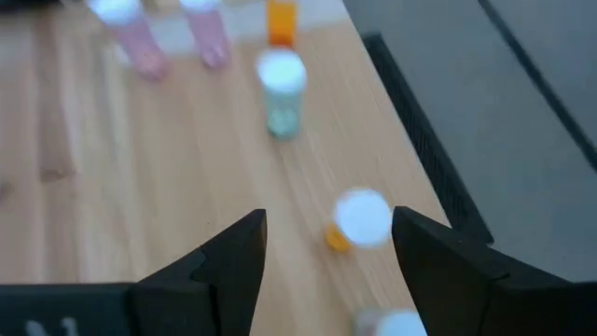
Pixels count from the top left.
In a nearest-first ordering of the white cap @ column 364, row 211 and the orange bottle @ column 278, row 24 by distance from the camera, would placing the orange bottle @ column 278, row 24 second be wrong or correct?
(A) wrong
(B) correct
(B)
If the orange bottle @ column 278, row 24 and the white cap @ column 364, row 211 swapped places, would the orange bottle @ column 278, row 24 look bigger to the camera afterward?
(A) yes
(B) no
(A)
